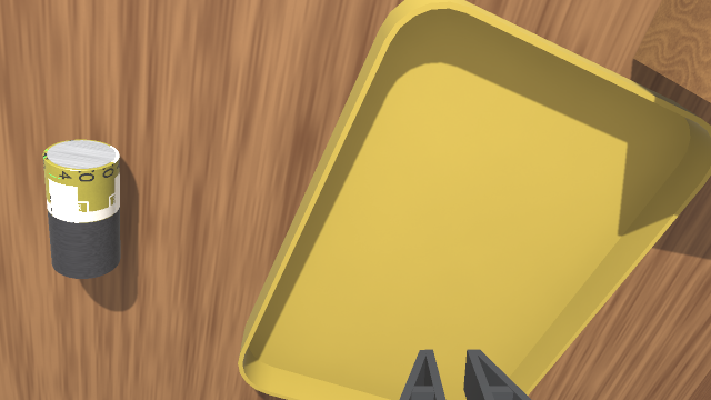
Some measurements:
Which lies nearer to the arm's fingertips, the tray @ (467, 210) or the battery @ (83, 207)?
The tray.
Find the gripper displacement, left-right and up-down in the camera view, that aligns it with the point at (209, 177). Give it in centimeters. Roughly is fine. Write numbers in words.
Left eight centimetres, up two centimetres.
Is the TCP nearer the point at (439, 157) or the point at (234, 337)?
The point at (439, 157).
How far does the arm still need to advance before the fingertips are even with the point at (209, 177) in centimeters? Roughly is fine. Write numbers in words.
Ten centimetres.
